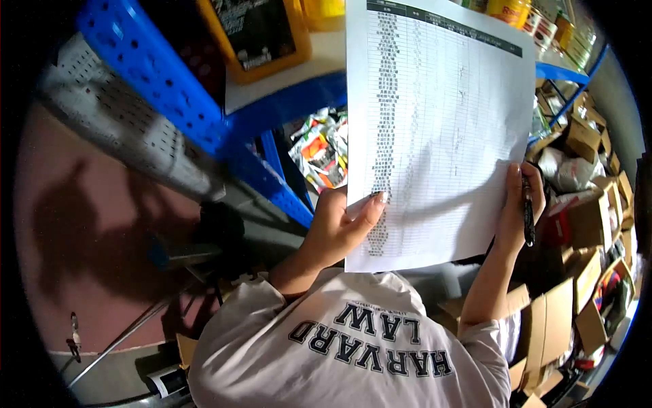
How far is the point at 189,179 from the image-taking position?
109.6cm

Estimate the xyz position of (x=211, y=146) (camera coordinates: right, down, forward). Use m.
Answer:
(-0.154, -0.075, 0.225)

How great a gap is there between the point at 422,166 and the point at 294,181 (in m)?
0.535

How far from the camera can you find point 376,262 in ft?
0.733

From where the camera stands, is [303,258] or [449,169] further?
[303,258]

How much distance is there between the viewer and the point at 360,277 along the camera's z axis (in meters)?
0.431

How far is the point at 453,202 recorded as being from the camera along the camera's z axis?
195mm

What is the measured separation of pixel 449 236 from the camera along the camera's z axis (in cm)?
21.2

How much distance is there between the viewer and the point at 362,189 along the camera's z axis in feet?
0.629

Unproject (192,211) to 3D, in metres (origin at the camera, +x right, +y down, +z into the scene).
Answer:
(-0.889, 0.028, 1.108)

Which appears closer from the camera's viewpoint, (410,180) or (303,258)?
(410,180)

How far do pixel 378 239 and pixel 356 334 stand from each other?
12.3 centimetres

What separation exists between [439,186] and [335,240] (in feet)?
0.382

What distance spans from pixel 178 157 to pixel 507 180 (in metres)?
1.337

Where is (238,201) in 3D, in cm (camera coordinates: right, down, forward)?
(-71.9, -4.2, 148.9)

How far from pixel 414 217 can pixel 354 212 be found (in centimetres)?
6.1

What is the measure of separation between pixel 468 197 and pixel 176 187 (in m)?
1.382

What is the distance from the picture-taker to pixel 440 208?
0.646ft

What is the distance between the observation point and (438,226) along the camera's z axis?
0.205 m

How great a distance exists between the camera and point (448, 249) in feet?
0.721
